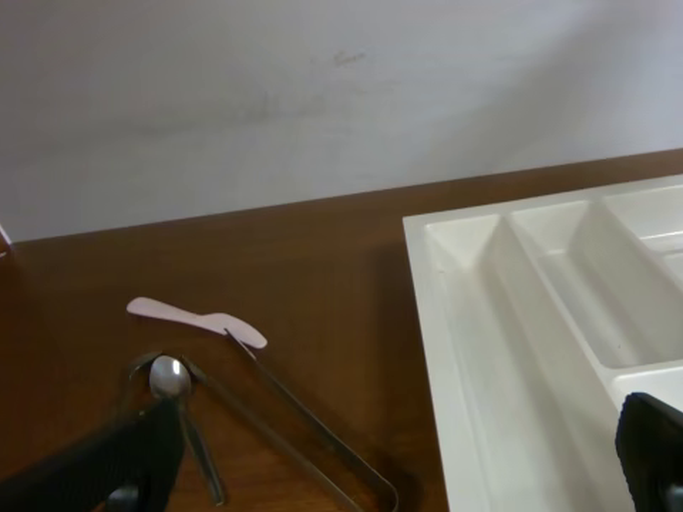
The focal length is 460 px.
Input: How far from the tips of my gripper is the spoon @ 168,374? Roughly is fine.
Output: About 31 cm.
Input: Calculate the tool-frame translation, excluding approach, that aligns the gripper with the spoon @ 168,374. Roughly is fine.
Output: Left 17 cm, then down 16 cm.
